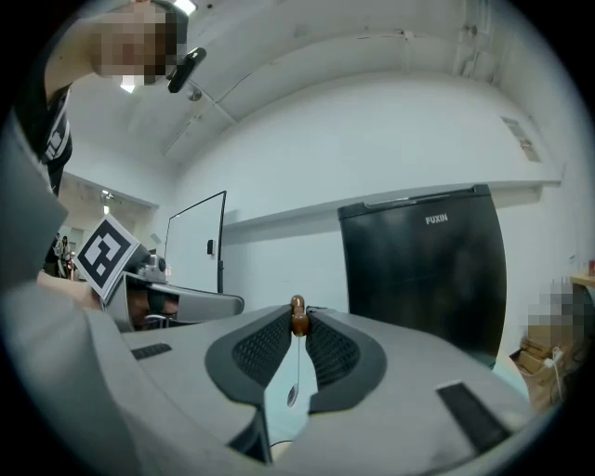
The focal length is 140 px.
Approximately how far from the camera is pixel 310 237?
40.44 inches

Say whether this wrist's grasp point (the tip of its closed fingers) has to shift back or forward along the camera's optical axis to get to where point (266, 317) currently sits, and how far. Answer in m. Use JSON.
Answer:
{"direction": "back", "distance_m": 0.026}

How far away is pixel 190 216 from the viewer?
4.072ft

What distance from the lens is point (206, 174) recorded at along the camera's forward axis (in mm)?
1594

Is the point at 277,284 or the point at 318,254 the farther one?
the point at 277,284

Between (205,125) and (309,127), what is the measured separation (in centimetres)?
181.0

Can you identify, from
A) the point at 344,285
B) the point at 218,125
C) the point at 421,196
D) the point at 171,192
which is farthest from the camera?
the point at 171,192

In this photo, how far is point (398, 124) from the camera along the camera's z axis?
74.7 centimetres

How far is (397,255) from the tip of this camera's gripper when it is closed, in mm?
246

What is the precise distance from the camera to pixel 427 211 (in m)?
0.226

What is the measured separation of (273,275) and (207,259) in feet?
1.796

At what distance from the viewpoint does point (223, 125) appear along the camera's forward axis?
1.671m

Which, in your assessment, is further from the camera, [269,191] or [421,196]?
[269,191]

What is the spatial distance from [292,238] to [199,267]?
2.721ft

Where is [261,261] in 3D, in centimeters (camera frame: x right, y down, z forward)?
(-31.4, 21.9, 116.9)

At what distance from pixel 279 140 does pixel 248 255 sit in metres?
1.099

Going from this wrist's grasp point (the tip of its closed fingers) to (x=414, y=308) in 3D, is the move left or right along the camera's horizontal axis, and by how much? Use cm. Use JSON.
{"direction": "right", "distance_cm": 23.5}

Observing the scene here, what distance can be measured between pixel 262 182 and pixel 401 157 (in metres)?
1.049

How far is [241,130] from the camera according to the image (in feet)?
4.876

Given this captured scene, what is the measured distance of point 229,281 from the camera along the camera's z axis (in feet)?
4.218

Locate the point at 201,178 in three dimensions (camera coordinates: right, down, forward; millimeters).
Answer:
(-1349, -810, 1642)

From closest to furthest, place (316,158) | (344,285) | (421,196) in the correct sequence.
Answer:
(421,196), (344,285), (316,158)

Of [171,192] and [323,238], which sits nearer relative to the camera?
[323,238]

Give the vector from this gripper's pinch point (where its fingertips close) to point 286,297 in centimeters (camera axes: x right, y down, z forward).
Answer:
(-8.1, 41.1, 91.1)

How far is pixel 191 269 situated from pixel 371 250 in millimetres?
1401

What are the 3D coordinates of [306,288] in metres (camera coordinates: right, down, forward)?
(0.057, 0.377, 0.969)

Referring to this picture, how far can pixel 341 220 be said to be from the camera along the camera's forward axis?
310 millimetres
